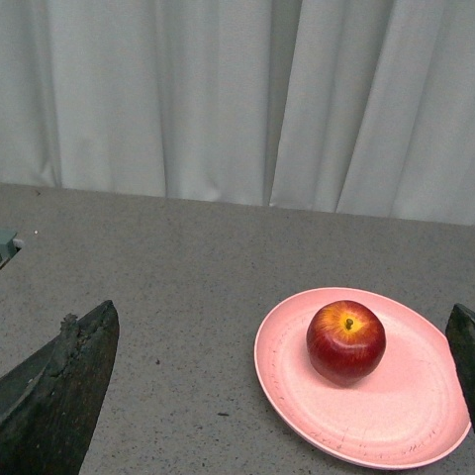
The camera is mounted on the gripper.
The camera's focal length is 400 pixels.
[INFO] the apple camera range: 0.391 m
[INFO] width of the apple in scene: 0.083 m
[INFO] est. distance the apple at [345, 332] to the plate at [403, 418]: 0.103 m
